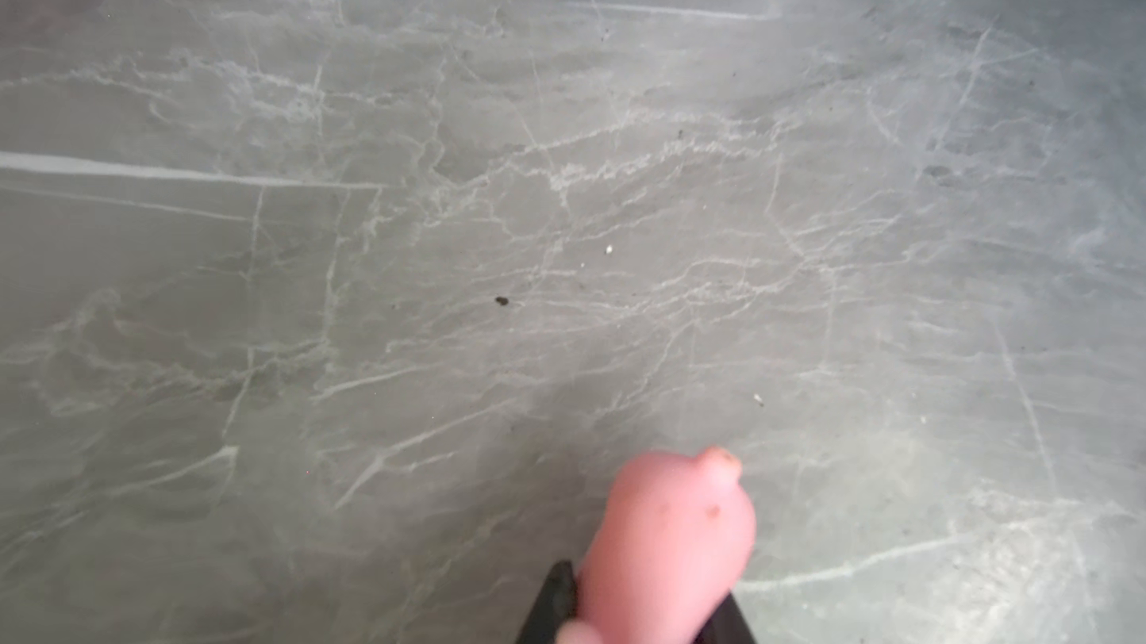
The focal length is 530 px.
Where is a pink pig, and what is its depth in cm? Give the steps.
Position in the image: (672, 544)
Opposite edges: (578, 584), (704, 623)
Size in the image = sqrt((704 - 578)^2 + (623 - 584)^2) = 132 px
Physical size ≈ 1.9 cm
Distance = focal length * physical size / size in the image = 530 * 1.9 / 132 = 7.6 cm
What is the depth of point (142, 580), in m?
0.115
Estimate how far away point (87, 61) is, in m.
0.157
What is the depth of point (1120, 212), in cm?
15.2
